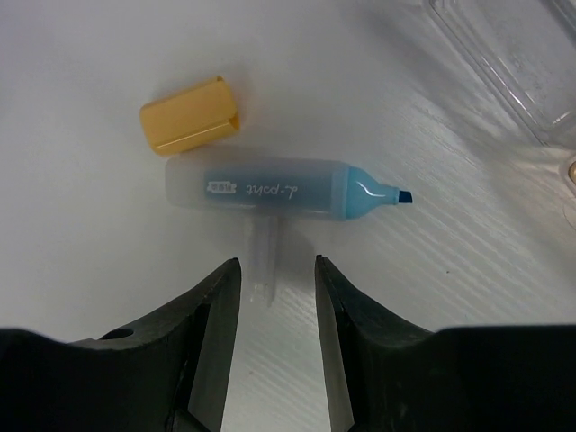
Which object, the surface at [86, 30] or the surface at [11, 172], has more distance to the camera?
The surface at [11, 172]
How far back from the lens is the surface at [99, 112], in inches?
6.4 in
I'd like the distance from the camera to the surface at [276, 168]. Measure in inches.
5.6 in
